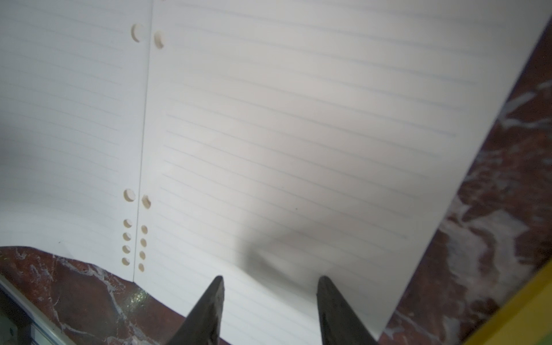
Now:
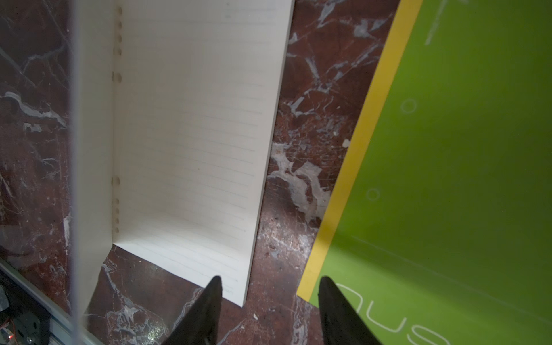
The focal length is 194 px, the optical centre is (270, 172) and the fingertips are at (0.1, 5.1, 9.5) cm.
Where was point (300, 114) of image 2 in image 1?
[514, 124]
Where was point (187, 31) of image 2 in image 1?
out of view
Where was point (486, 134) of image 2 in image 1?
out of view
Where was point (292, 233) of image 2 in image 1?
[432, 310]
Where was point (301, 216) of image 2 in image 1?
[459, 291]
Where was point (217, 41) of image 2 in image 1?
out of view
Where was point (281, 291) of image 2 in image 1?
out of view
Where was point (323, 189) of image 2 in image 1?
[518, 260]
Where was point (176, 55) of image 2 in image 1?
out of view
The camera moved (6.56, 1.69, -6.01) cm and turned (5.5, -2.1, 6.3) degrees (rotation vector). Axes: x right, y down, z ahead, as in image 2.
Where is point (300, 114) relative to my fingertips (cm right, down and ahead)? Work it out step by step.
Match in image 1: (514, 124)
Lens distortion: small
With the camera's turn undone = (514, 124) rotated by (-5.5, 2.1, -6.3) degrees = (520, 114)
Shift in x = 520 - 300 = 220 px
Pixels from centre = 520 - 270 = 250 px
Depth = (focal length * move right - pixels from centre * move ahead) / shift = (194 * 6.56 - 250 * (-6.01)) / 220 = (1272.64 - (-1502.5)) / 220 = 2775.14 / 220 = 12.6 cm
Right of the camera ~ 1.9 cm
Down from the camera ~ -3.6 cm
From the fingertips = (right, down, depth) - fingertips = (1.9, -3.6, 12.6) - (0.1, 5.1, 9.5) = (1.8, -8.7, 3.1) cm
Between the fingers? no
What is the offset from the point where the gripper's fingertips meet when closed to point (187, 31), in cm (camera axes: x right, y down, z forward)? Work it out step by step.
Match in image 1: out of view, so can't triangulate
Depth ~ 14.2 cm
Right of the camera ~ -6.1 cm
Down from the camera ~ -9.7 cm
From the fingertips = (right, down, depth) - fingertips = (-6.1, -9.7, 14.2) - (0.1, 5.1, 9.5) = (-6.2, -14.8, 4.7) cm
Between the fingers? no
